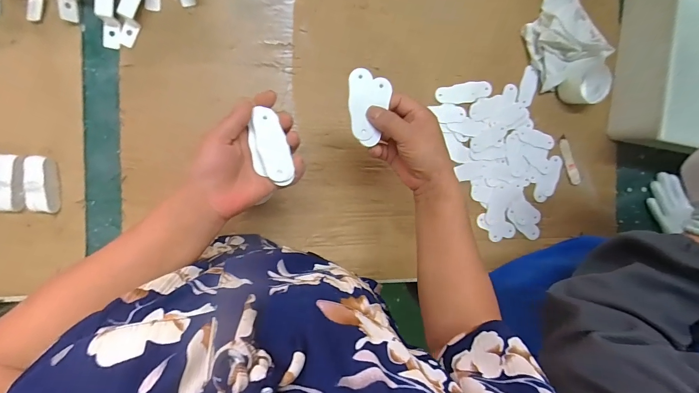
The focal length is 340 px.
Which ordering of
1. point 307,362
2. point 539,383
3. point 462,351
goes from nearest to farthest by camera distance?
point 307,362
point 539,383
point 462,351

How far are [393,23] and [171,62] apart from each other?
0.35m

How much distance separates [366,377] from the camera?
0.19 m

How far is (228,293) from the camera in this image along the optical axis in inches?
10.16

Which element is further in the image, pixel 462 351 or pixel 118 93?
pixel 118 93

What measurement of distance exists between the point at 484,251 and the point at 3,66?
0.79m

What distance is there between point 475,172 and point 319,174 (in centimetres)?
27.1

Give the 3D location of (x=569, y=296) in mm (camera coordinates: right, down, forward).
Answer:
(224, 101, 341)

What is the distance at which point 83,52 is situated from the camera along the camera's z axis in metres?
0.49

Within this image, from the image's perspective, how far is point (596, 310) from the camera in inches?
12.43

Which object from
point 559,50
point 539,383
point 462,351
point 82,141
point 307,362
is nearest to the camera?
point 307,362

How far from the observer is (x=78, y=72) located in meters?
0.49

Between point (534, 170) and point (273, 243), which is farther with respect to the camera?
point (534, 170)

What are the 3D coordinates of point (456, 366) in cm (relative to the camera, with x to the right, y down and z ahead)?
(8.3, 13.2, 25.9)

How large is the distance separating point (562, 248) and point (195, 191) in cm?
54.1

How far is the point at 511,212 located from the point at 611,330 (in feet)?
1.04

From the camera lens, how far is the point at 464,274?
35.7 centimetres

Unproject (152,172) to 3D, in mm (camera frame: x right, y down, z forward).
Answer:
(-296, -36, 504)

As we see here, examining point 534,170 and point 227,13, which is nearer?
point 227,13

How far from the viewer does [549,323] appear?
0.36 m

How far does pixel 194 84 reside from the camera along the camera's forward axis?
1.676 ft

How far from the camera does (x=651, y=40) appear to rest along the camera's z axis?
1.833ft

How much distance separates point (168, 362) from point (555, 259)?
0.52 metres
